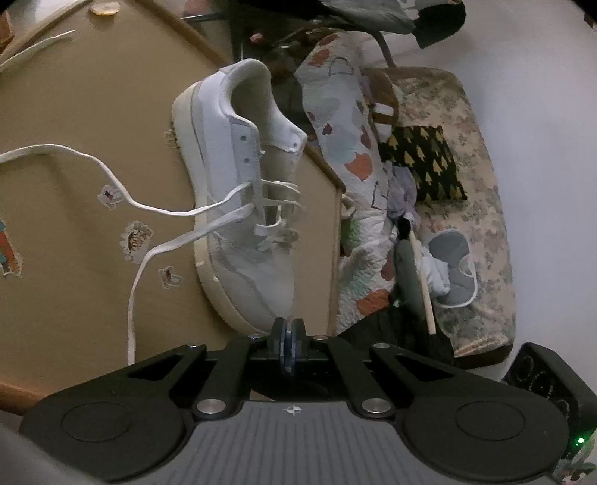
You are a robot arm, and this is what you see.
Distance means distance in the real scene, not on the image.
distance from the spot at pixel column 165, row 220 to the spot at pixel column 189, row 103 is roughly 0.093 meters
The spot at pixel column 344, row 317 is at a depth of 0.840 meters.
The spot at pixel column 165, row 220 lies at roughly 0.188 meters from the camera.
From the viewpoint of this photo, the spot at pixel column 421, row 148 is 1.086 meters away.
